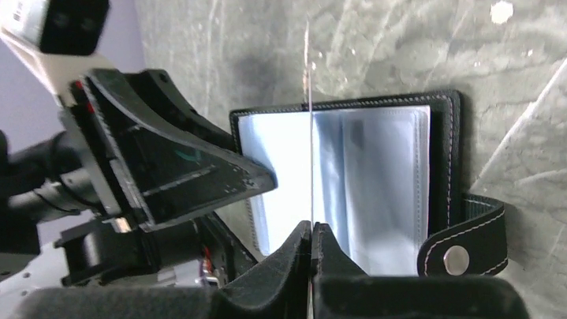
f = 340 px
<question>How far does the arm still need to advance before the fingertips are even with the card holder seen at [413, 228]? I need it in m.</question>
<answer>0.006m in the pointing direction.</answer>
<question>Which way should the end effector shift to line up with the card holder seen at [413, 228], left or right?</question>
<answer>Confirmed: right.</answer>
